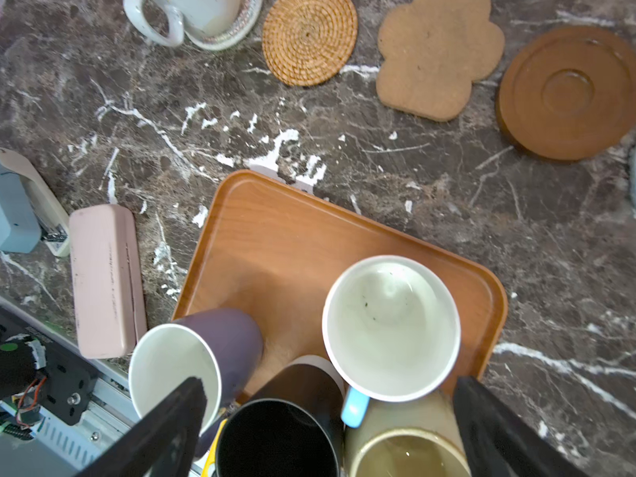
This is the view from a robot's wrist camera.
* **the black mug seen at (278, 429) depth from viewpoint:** 234 mm
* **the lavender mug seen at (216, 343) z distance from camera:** 221 mm
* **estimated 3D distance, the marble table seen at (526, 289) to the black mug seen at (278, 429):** 251 mm
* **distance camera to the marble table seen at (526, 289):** 237 mm
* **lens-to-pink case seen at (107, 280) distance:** 309 mm
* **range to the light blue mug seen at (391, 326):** 249 mm
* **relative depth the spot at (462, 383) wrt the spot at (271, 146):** -214 mm
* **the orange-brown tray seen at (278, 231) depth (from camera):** 292 mm
